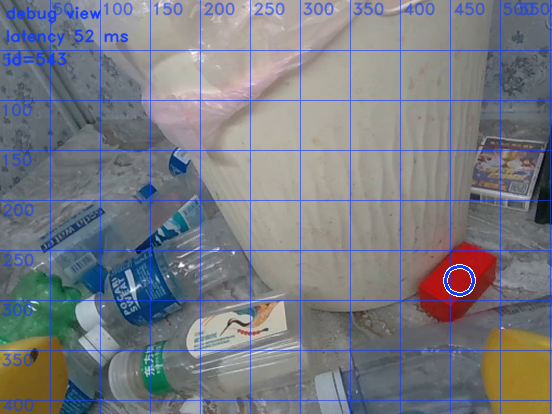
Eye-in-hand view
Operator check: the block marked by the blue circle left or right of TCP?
Right.
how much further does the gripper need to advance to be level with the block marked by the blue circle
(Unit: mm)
Roughly 194 mm.
